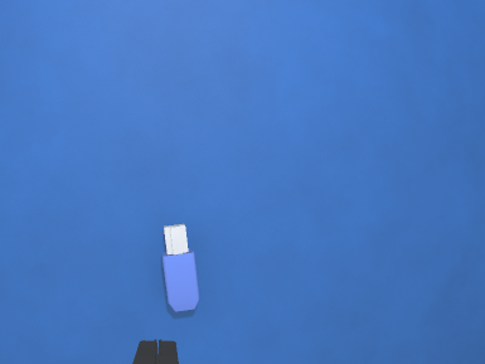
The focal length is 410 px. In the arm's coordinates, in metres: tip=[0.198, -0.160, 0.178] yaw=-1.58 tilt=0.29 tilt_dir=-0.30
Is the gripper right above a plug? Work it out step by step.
Plug: pixel (179, 270)
Going straight down, the gripper lands at: (155, 281)
Error right in the image ≈ 0.013 m
Error up in the image ≈ 0.010 m
Image right, in the arm's axes = (cos(yaw), sin(yaw)) = (cos(-1.58), sin(-1.58)) = (-0.009, -1.000)
Image up, in the arm's axes = (-sin(yaw), cos(yaw)) = (1.000, -0.009)
Move = error right · image right + error up · image up = 0.013 · (-0.009, -1.000) + 0.010 · (1.000, -0.009) = (0.010, -0.013) m
Target = tip + move = (0.198, -0.160) + (0.010, -0.013) = (0.208, -0.173) m
Length of the move = √(0.010² + (-0.013)²) = 0.016 m
Lined up (within 0.02 m)? 0.016 < 0.02, so yes
